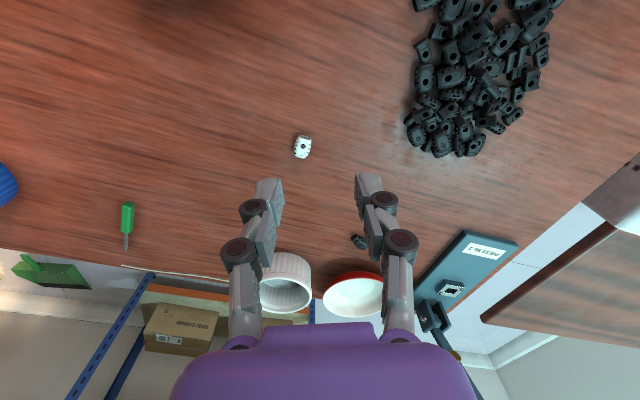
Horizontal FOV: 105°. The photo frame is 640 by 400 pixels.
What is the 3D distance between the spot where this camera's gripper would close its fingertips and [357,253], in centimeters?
25.4

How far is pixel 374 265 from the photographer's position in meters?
0.383

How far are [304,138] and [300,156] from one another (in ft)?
0.062

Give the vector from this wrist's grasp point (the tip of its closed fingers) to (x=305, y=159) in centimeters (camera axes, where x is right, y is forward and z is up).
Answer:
(-1.5, 14.1, 4.5)

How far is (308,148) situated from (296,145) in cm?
1.3

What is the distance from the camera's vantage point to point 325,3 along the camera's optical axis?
0.191m

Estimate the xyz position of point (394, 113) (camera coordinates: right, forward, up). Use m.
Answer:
(0.073, 0.242, 0.085)

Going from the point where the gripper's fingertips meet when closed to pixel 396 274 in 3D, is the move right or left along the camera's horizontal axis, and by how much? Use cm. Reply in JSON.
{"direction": "right", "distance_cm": 2.6}

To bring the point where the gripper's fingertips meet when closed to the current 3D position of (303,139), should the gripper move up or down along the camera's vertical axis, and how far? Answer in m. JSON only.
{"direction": "up", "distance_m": 0.061}

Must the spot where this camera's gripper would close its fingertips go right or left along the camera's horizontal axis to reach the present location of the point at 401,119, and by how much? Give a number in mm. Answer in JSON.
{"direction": "right", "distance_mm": 82}

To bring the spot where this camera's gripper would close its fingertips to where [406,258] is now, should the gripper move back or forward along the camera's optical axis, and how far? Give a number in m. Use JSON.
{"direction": "back", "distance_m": 0.041}

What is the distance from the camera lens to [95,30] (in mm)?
199

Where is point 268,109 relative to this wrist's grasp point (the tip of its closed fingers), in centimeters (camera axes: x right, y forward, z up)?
(-4.9, 10.8, 8.8)

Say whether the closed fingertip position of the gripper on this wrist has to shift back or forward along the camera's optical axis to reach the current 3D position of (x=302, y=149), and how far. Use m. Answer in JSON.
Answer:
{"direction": "forward", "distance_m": 0.123}

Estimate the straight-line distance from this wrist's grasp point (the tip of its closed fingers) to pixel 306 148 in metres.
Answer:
0.133

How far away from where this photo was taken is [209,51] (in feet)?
0.684

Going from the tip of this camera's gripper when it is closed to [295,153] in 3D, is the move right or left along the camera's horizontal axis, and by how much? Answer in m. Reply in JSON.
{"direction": "left", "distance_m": 0.025}

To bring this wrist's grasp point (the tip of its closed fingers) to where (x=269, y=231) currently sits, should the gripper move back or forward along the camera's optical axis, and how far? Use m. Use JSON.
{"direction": "back", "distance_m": 0.022}

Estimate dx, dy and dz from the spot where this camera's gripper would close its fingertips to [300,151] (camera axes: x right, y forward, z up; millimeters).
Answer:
(-19, 124, 51)
